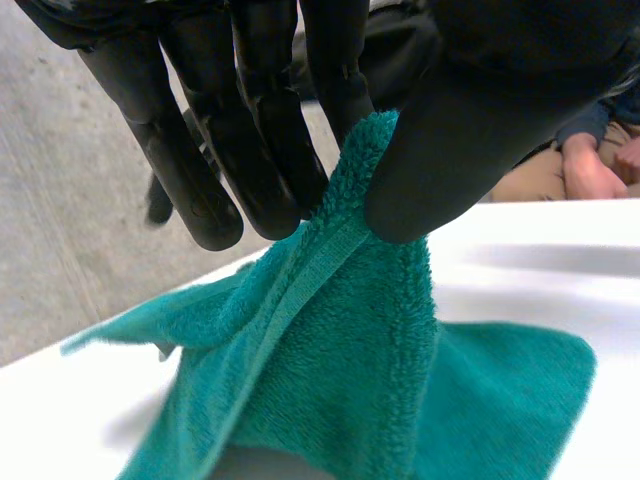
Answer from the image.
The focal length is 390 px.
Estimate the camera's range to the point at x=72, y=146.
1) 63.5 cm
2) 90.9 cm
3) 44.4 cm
1
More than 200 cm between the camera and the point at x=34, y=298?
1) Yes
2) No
2
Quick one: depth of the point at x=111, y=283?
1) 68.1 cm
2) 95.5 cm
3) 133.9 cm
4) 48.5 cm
1
